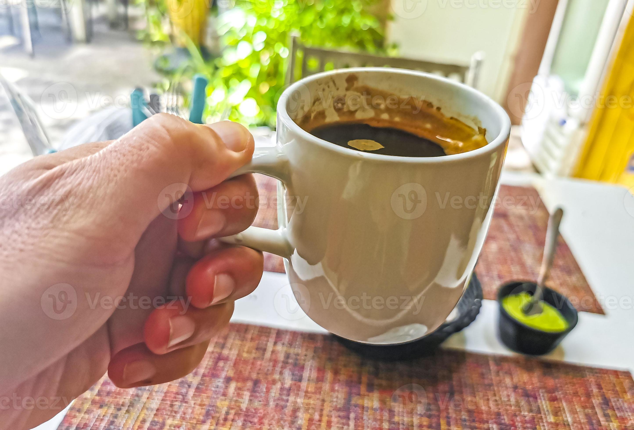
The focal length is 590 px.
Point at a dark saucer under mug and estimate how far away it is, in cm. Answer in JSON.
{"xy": [428, 340], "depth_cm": 40.1}
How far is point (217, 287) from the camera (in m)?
0.367
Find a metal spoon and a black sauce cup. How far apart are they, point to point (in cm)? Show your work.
Metal spoon: at (545, 262), depth: about 44.6 cm
Black sauce cup: at (527, 333), depth: about 41.4 cm
Offset in the image plane: about 5.3 cm
Depth offset = 44.6 - 41.4 = 3.2 cm
Straight-line distance = sqrt(offset in the image plane^2 + depth offset^2) = sqrt(5.3^2 + 3.2^2) = 6.2 cm
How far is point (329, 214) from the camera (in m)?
0.289
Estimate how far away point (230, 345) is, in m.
0.421
